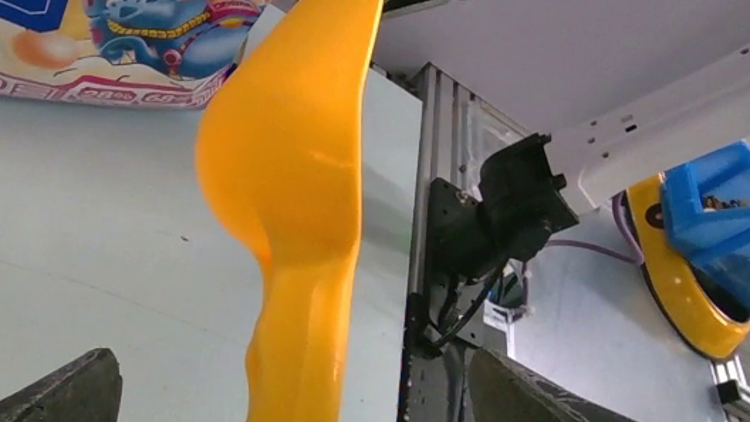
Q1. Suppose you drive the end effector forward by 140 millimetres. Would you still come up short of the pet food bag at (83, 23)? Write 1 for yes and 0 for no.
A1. 1

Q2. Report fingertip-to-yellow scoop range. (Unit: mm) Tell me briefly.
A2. That's about 57 millimetres.

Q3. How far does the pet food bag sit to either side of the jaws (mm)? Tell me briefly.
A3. Probably 123 millimetres left.

